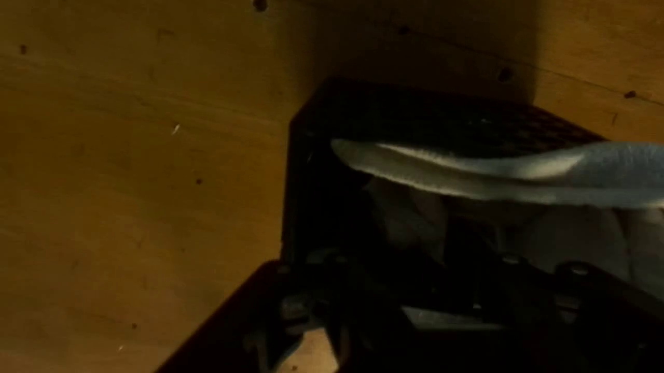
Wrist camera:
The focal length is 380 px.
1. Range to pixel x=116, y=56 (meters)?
Around 0.258 m
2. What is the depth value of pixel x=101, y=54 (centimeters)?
Around 25.8 cm
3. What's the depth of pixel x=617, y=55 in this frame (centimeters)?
Around 23.0 cm
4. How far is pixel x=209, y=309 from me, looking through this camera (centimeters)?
Around 34.0 cm
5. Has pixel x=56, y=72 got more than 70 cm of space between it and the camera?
No
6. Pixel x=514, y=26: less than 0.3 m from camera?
Yes
